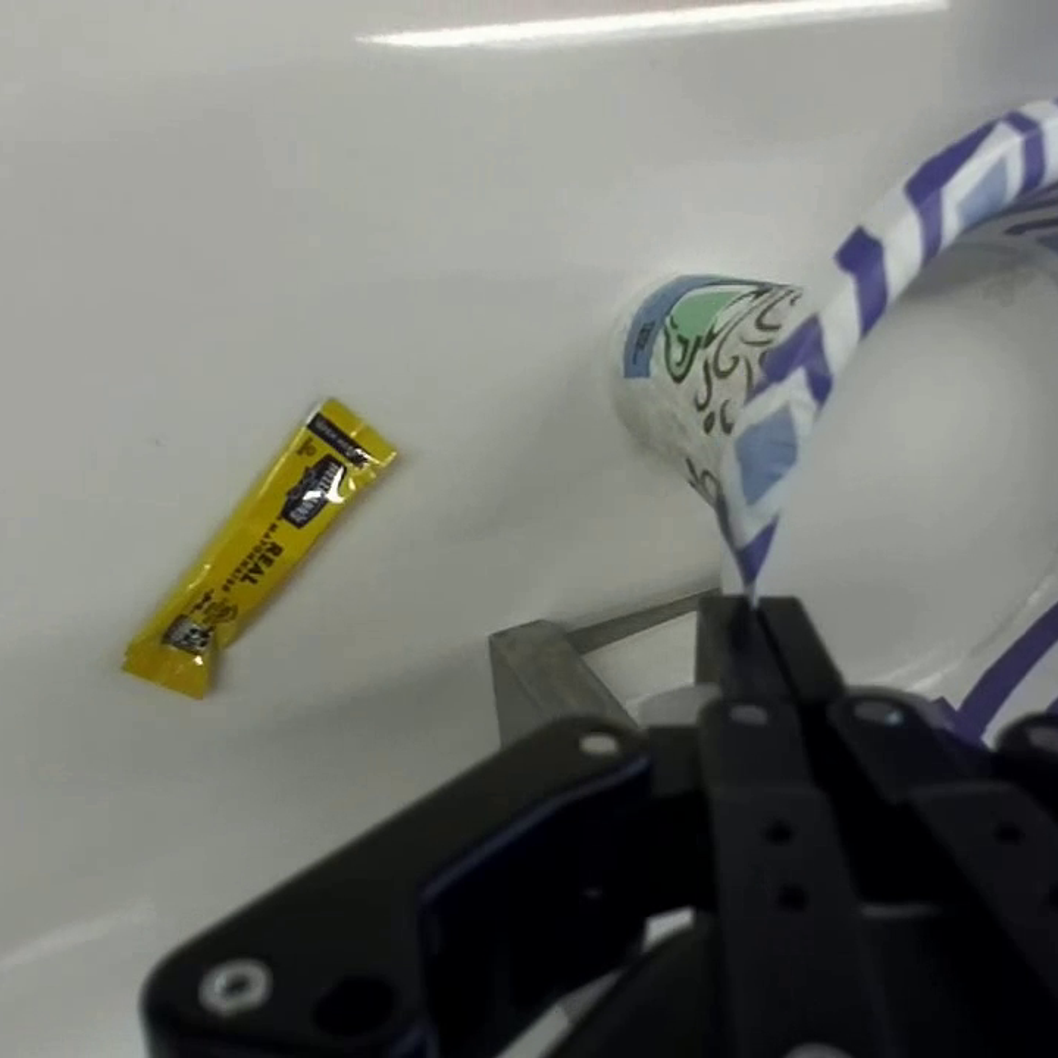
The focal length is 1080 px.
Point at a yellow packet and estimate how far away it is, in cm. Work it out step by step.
Pixel: (259, 547)
Edge pixels: (152, 684), (366, 422)
Span in the image = √((366 - 152)² + (684 - 422)²) = 338 px
Real span ≈ 11.0 cm
Depth = focal length × real span / span in the image = 1080 × 11.0 / 338 = 35.1 cm
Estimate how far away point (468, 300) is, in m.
0.344
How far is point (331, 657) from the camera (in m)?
0.377
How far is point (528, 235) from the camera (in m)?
0.343
